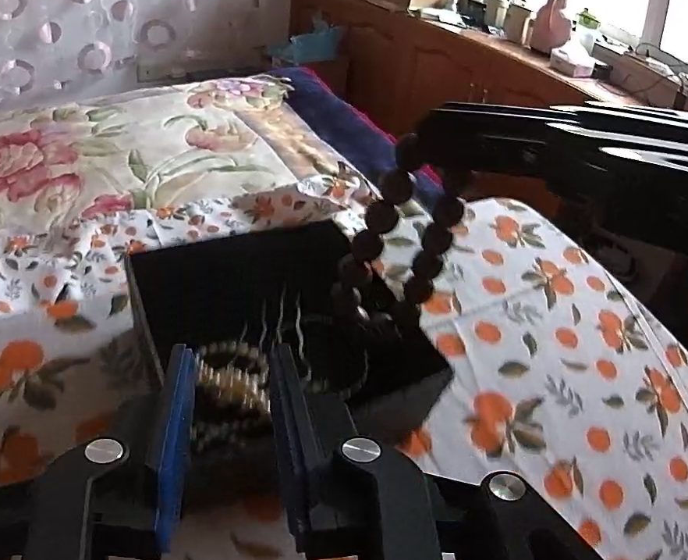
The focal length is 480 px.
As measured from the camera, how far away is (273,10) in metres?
1.99

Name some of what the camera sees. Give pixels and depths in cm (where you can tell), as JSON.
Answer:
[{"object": "cluttered cabinet", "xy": [467, 51], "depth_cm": 143.4}, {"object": "black jewellery box", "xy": [233, 286], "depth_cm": 27.9}, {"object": "dark wooden bead bracelet", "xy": [398, 240]}]

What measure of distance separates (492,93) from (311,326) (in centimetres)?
138.5

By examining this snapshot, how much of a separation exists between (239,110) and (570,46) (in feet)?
3.52

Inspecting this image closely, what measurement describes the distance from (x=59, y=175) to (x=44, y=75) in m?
1.14

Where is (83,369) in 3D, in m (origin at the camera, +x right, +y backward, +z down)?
(-0.145, -0.241, 0.054)

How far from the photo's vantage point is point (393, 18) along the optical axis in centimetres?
162.2

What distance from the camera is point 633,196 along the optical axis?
3.96 inches

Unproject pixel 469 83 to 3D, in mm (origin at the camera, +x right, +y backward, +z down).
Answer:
(447, -1475, -630)

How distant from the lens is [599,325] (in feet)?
1.19

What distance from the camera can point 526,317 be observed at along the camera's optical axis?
1.160ft

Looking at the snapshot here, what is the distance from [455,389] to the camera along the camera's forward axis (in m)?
0.29

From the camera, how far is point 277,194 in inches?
33.29

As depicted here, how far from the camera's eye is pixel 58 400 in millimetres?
223

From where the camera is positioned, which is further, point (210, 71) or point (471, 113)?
point (210, 71)

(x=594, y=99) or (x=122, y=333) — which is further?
(x=594, y=99)

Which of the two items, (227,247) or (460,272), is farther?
(460,272)

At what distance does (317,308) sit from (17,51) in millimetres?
1908
